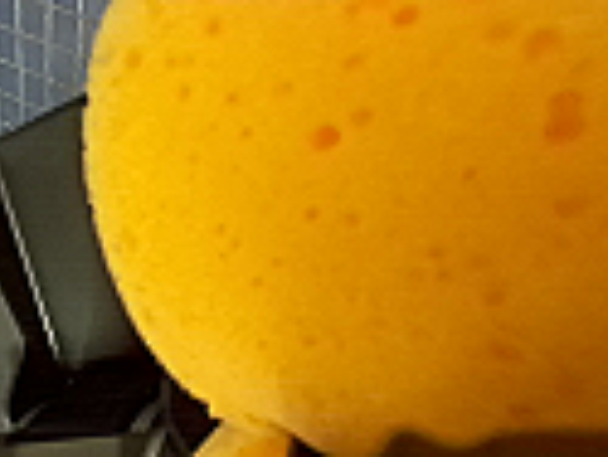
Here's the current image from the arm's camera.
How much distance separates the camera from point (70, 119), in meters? Approximately 0.346m.
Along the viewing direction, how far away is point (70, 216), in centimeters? Close to 37.7cm.
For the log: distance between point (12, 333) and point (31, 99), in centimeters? Around 40.3cm, point to point.
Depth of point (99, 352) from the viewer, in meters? 0.421m, roughly.
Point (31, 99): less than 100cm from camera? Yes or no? Yes.
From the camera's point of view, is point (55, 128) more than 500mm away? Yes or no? No.
